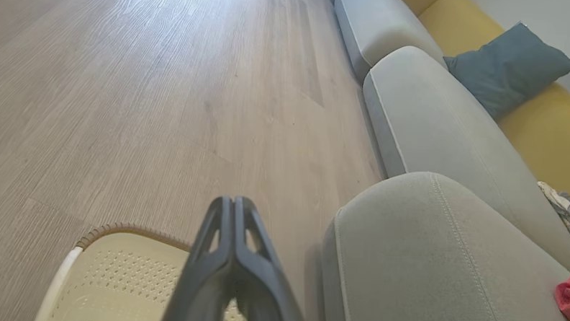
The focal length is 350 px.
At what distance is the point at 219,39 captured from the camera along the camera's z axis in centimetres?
118.0

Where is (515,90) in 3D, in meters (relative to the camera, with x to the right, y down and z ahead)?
(1.027, -0.313, 1.693)

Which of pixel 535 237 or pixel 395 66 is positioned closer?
pixel 535 237

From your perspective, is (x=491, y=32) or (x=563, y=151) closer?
(x=563, y=151)

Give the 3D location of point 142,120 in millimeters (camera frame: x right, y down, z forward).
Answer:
(-305, -86, 724)

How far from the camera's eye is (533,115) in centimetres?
162.7

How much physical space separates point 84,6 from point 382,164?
1.178 meters

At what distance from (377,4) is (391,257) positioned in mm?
1814

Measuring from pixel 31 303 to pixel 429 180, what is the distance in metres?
0.659

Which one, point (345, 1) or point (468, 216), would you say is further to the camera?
point (345, 1)

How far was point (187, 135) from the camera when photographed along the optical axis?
793mm

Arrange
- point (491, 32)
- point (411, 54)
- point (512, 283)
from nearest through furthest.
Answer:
point (512, 283) → point (411, 54) → point (491, 32)

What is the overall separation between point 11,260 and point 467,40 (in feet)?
7.886

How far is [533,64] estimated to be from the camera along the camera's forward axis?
1697 mm

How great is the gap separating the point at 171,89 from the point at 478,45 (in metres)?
1.895

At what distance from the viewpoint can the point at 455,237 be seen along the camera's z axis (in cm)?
57.8

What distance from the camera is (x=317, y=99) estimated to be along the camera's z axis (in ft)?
4.699

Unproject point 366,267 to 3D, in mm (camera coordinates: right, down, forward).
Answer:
(142, 191, 645)

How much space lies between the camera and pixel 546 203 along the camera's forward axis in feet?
3.931

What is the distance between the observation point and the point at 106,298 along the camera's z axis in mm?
458

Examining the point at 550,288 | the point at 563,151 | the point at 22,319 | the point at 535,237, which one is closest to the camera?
the point at 22,319

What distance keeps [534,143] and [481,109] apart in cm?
24.9

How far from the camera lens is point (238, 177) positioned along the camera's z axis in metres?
0.825
